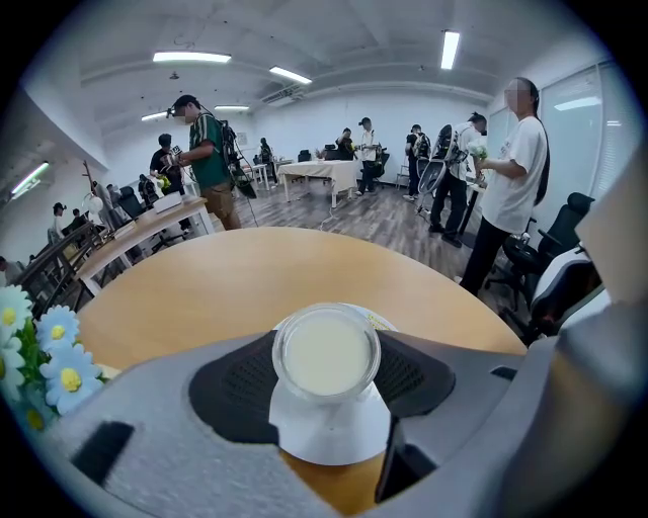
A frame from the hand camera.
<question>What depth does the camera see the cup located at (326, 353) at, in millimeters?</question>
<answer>77 mm</answer>
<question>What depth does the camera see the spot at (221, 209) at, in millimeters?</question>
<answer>1225 mm</answer>
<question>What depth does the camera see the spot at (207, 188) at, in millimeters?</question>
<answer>1083 mm</answer>
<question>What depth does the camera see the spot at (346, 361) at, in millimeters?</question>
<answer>75 mm</answer>
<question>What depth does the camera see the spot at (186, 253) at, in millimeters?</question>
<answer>315 mm</answer>
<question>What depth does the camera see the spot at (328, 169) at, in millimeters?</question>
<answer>2230 mm</answer>
